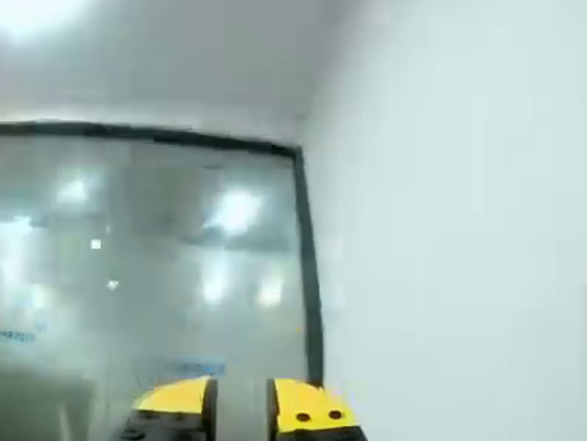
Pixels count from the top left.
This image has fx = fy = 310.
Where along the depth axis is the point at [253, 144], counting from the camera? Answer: roughly 150.7 centimetres
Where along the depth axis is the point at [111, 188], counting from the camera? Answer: roughly 112.0 centimetres
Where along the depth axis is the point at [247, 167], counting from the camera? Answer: roughly 141.7 centimetres
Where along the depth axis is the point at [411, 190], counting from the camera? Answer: roughly 69.7 centimetres
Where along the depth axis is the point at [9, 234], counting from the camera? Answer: roughly 84.3 centimetres
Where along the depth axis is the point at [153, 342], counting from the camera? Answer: roughly 87.7 centimetres
